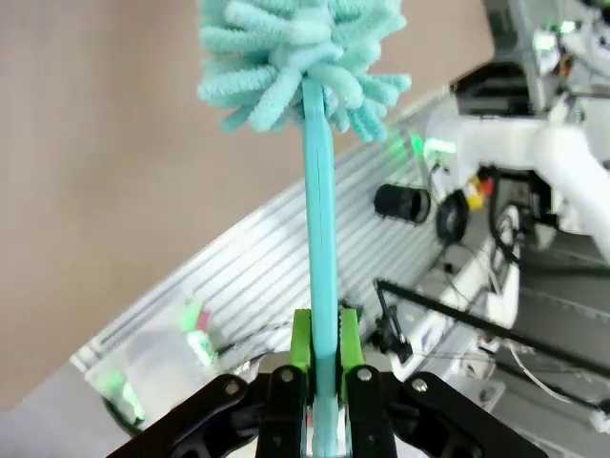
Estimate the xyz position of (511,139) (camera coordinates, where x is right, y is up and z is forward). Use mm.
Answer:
(435, 229, 643)

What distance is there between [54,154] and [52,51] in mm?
110

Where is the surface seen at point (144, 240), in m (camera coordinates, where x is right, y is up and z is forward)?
(-0.186, 0.004, 0.352)

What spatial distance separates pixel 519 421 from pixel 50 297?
114.73 inches

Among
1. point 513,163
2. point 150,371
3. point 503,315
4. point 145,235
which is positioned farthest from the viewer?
point 503,315

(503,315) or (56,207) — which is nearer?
(56,207)

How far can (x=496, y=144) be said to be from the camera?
67.2 cm

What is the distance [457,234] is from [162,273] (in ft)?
2.86

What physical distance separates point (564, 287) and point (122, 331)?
344.1 cm

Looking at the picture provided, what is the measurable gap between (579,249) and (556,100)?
6.234ft

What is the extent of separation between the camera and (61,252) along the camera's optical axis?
295 millimetres

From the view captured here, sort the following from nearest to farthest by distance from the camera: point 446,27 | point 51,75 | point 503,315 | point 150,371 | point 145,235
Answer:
point 51,75 → point 145,235 → point 150,371 → point 446,27 → point 503,315

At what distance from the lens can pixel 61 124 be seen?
0.874ft

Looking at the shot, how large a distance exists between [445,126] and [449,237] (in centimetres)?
35.3

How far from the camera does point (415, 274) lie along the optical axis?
3.059 ft

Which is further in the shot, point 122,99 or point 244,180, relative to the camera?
point 244,180

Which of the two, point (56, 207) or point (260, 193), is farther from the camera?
point (260, 193)

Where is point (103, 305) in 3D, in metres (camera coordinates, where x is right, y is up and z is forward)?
(-0.236, -0.069, 0.336)

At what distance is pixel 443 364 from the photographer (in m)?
0.98

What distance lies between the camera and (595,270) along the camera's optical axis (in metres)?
0.52

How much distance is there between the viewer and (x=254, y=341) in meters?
0.65

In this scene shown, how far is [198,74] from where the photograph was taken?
0.34 meters

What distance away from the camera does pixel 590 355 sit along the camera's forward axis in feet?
6.79
